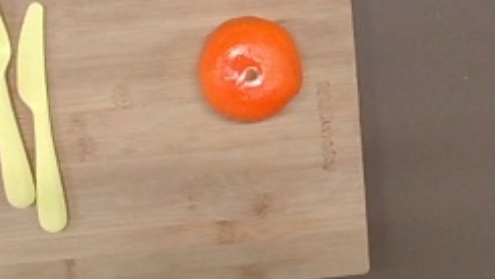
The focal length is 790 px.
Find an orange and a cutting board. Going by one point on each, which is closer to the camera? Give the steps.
Orange: pixel (247, 69), depth: about 53.7 cm
Cutting board: pixel (188, 199), depth: about 60.1 cm
Comparison: 53.7 < 60.1
Answer: orange
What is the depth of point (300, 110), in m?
0.598
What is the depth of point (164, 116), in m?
0.595
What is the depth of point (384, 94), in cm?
61.4
